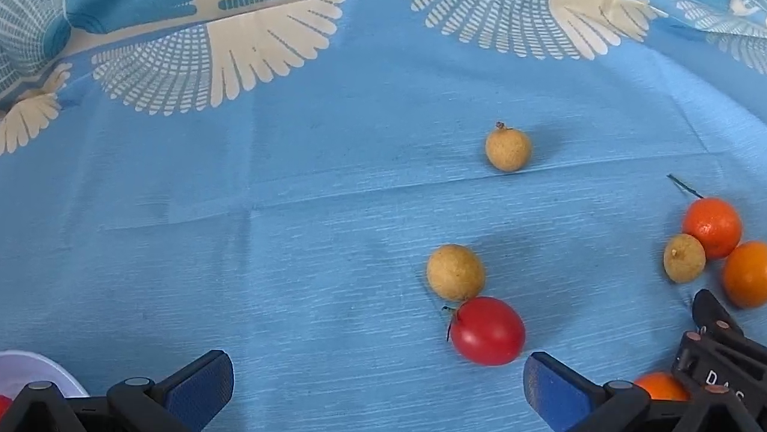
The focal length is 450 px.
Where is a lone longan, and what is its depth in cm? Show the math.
Pixel: (508, 150)
Edge pixels: (486, 139), (529, 160)
Span in pixels = √((529 − 486)² + (160 − 139)²) = 48 px
Physical span ≈ 2.8 cm
Distance = focal length × physical span ÷ span in pixels = 450 × 2.8 ÷ 48 = 26.2 cm
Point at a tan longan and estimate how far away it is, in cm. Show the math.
Pixel: (454, 271)
Edge pixels: (435, 293), (475, 253)
Span in pixels = √((475 − 435)² + (293 − 253)²) = 57 px
Physical span ≈ 2.7 cm
Distance = focal length × physical span ÷ span in pixels = 450 × 2.7 ÷ 57 = 21.3 cm
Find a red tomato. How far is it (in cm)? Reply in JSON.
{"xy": [487, 331], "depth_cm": 18.5}
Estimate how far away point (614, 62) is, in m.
0.301
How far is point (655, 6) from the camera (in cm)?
33.5
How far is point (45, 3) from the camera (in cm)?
29.2
